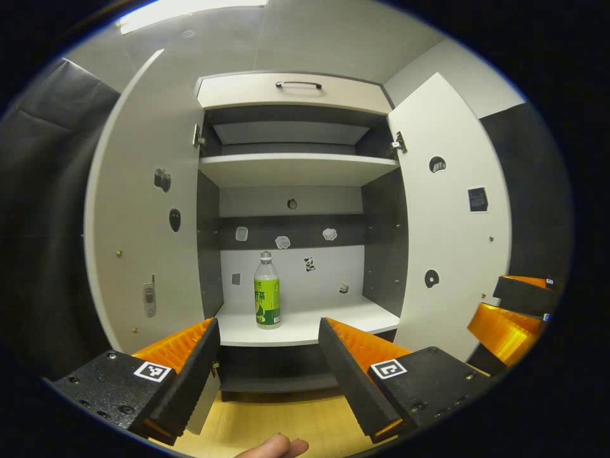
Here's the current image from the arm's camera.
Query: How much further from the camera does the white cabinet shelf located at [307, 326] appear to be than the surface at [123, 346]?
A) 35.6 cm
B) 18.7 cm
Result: A
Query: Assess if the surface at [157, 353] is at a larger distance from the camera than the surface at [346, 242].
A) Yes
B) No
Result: B
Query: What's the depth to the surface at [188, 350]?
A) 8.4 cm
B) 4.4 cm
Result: A
